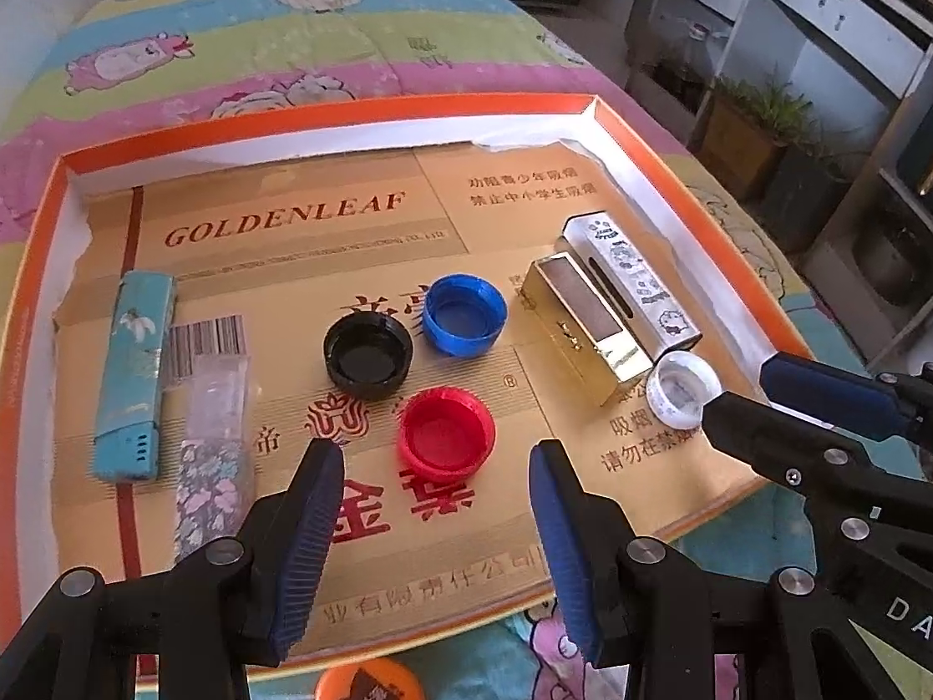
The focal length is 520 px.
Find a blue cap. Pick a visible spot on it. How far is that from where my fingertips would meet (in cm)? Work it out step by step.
Where the fingertips would meet: at (438, 452), depth ≈ 13.1 cm
Blue cap: at (464, 315), depth ≈ 19.8 cm
Ahead = object depth - fingertip depth = 19.8 - 13.1 = 6.7 cm
Right of the fingertips ≈ 1.0 cm
Down from the fingertips ≈ -3.6 cm
Total distance = √(ahead² + right² + down²) = √(6.7² + 1.0² + (-3.6)²) = 7.7 cm
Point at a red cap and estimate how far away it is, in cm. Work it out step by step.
Location: (448, 433)
Opposite edges: (397, 428), (495, 443)
Size in the image = √((495 - 397)² + (443 - 428)²) = 99 px
True size ≈ 3.1 cm
Depth = focal length · true size / size in the image = 520 · 3.1 / 99 = 16.3 cm
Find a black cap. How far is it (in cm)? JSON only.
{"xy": [368, 357], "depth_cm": 17.8}
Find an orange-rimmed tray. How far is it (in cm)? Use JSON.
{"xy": [32, 281], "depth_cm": 15.7}
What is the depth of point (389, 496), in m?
0.157
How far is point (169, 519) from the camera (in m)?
0.139
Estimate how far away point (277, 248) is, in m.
0.214
